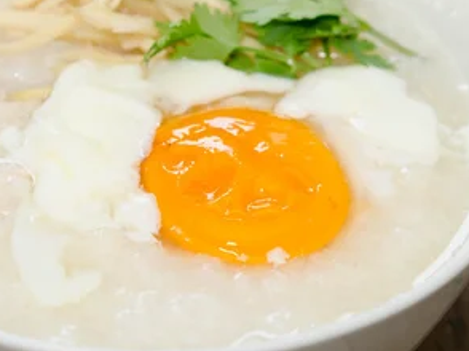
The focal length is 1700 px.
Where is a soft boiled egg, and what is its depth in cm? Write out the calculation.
Location: (206, 163)
Endpoints: (21, 205), (436, 128)
Apparent size = √((436 − 21)² + (205 − 128)²) = 422 px
Physical size ≈ 8.5 cm
Distance from the camera = focal length × physical size / apparent size = 1700 × 8.5 / 422 = 34.2 cm
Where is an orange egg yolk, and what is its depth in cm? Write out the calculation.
Location: (244, 185)
Endpoints: (142, 165), (348, 206)
Apparent size = √((348 − 142)² + (206 − 165)²) = 210 px
Physical size ≈ 4.2 cm
Distance from the camera = focal length × physical size / apparent size = 1700 × 4.2 / 210 = 34.0 cm
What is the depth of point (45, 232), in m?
0.33
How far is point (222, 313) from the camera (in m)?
0.31
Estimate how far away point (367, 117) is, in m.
0.35
